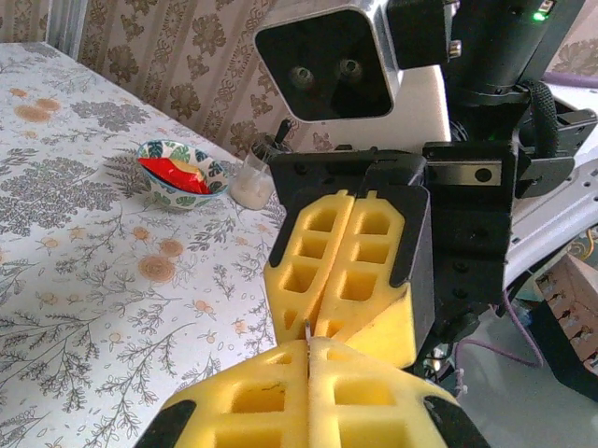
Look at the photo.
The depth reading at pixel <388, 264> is 11.1 cm.
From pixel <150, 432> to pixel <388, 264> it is 7.7 cm.
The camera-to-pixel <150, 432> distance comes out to 5.6 cm.
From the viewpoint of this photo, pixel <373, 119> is 15.5 cm away.
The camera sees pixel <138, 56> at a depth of 71.3 cm.
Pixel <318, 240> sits 12.7 cm from the camera.
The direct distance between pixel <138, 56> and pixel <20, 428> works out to 67.6 cm.
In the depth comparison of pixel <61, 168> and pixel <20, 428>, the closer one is pixel <20, 428>.
